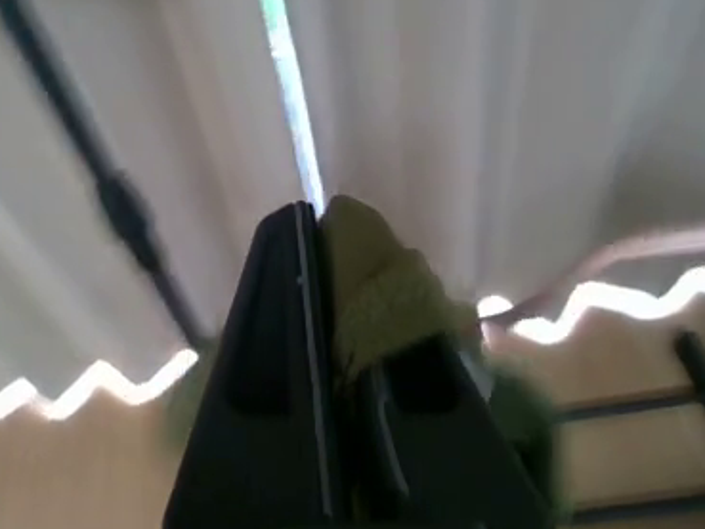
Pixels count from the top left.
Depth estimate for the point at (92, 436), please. 118.1 centimetres
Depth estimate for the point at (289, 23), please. 61.4 centimetres
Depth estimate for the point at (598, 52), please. 71.7 centimetres
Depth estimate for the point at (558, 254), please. 103.2 centimetres
